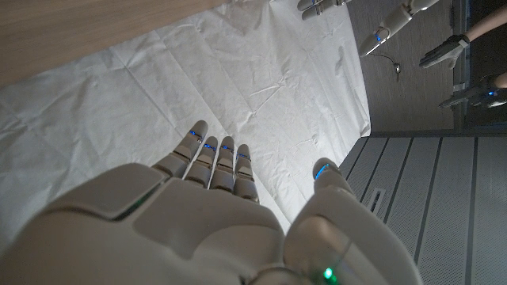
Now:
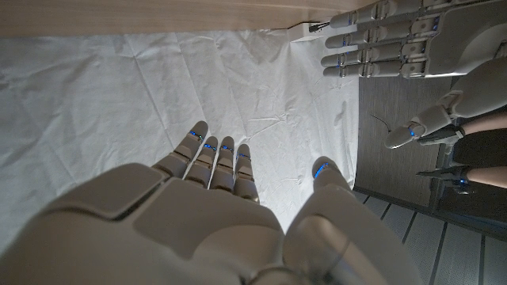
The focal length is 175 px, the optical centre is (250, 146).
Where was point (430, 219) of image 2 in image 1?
[458, 139]
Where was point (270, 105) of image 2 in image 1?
[266, 74]
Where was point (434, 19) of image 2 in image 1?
out of view
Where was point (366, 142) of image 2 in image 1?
[373, 84]
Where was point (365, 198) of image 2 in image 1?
[385, 141]
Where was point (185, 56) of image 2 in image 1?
[172, 50]
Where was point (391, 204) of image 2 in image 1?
[414, 138]
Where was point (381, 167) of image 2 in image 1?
[394, 104]
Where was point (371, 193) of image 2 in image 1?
[390, 134]
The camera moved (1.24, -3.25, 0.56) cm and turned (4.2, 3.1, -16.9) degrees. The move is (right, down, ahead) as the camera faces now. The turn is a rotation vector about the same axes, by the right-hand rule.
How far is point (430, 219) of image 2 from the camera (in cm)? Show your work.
Same point in image 1: (458, 139)
Lens distortion: small, but non-square pixels can throw off triangulation
Estimated depth ≈ 152.1 cm
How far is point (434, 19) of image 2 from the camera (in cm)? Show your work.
Same point in image 1: out of view, so can't triangulate
Estimated depth ≈ 18.7 cm
